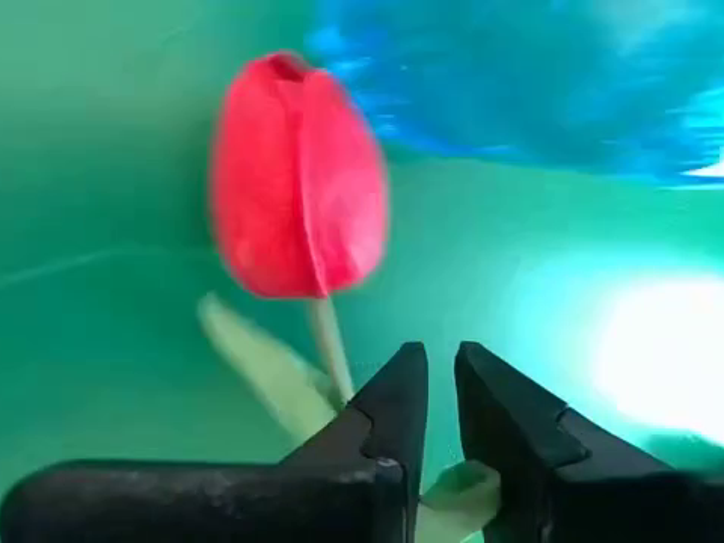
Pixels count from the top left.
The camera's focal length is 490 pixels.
Are the camera and the spot at pixel <291, 325> separated by more than 30cm?
no
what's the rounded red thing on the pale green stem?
it's a tulip, probably an artificial one.
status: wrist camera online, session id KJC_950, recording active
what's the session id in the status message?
KJC_950
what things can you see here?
a red tulip, shiny blue plastic-looking material, a green surface, black gripper jaws
How far is the spot at pixel <346, 326> from me, looking through this camera? No need to be exact.
about 14cm
What depth would a depth sensor at the camera report for the bright red tulip located at <296, 178>? No need to be exact.
about 9cm
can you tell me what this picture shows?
a gripper's black jaws are over a green surface where a red tulip lies near some shiny blue material, with a bright glare on the right.
